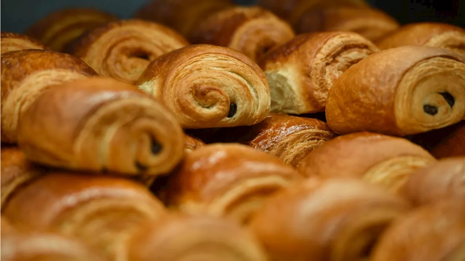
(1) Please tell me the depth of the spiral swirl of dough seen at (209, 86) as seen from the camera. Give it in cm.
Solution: About 53.7 cm from the camera.
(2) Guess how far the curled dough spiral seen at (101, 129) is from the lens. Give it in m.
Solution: The camera is 0.426 m from the curled dough spiral seen at (101, 129).
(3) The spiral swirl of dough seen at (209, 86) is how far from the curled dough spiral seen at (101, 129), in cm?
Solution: My estimate is 12.8 cm.
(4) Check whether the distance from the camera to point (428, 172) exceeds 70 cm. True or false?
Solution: false
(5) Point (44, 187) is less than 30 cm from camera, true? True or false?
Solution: false
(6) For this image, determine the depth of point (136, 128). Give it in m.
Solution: Approximately 0.429 m.
